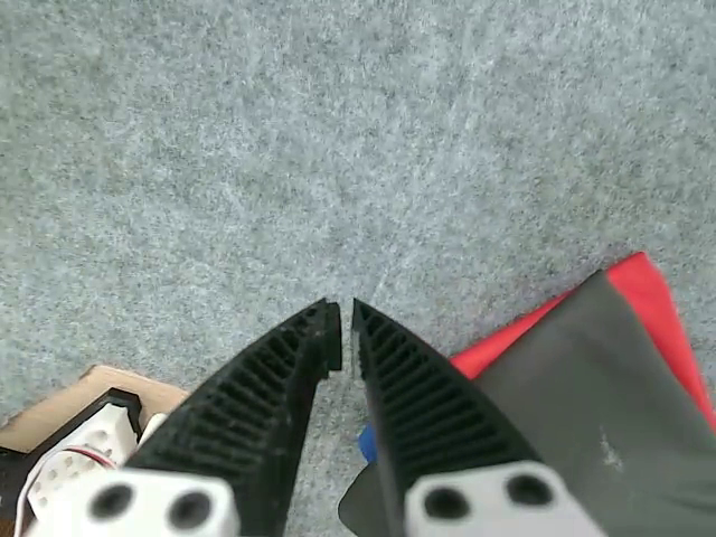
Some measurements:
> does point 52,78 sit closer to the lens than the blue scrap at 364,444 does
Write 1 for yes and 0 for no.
1
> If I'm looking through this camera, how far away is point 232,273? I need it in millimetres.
Approx. 233 millimetres
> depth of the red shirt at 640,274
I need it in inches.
Approx. 9.2 inches
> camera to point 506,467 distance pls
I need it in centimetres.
Approx. 8.0 centimetres
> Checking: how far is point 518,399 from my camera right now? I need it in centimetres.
Approx. 22.6 centimetres
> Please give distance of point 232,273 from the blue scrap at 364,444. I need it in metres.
Approx. 0.108 metres
